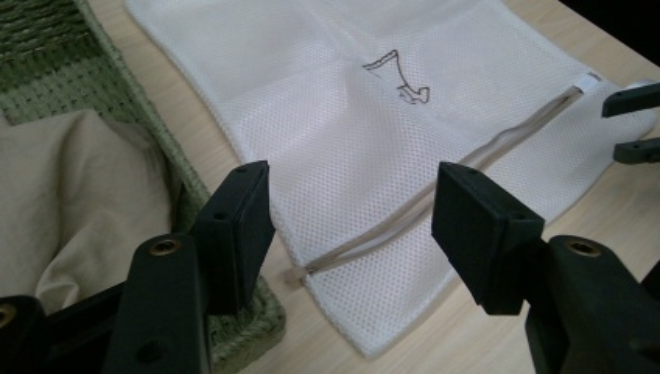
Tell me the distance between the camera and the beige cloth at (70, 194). Approximately 235 mm.
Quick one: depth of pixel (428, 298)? Approximately 254 mm.
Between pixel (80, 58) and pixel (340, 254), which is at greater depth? Pixel (80, 58).
